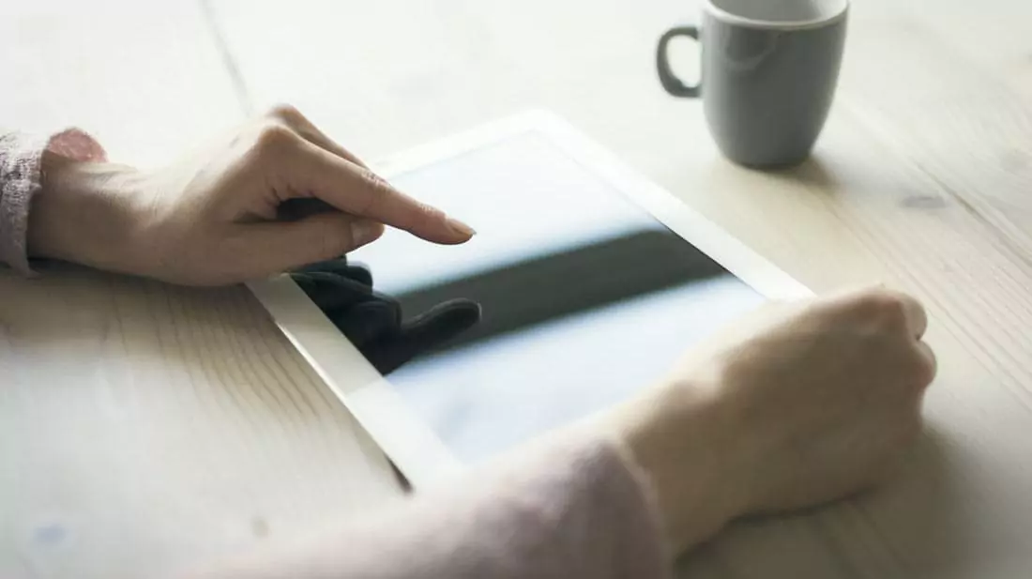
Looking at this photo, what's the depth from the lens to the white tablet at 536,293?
The camera is 0.746m from the white tablet at 536,293.
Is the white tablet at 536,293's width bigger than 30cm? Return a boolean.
false
